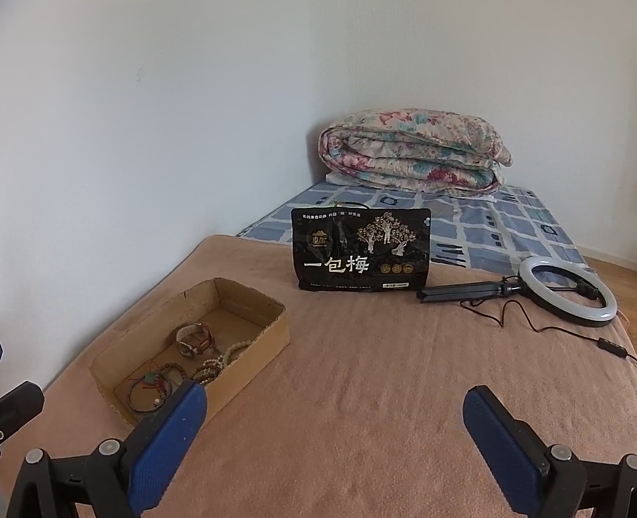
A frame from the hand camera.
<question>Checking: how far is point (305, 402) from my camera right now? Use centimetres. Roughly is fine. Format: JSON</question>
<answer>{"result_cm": 34}</answer>
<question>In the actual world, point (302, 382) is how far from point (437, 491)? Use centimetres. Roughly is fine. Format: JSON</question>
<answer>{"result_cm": 21}</answer>
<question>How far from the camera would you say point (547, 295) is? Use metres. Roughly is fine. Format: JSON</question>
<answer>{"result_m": 0.46}</answer>
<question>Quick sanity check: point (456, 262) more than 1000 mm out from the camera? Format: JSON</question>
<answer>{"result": false}</answer>
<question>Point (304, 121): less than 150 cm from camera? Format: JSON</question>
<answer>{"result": true}</answer>
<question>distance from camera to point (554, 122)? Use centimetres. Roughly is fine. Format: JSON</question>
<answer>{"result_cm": 112}</answer>
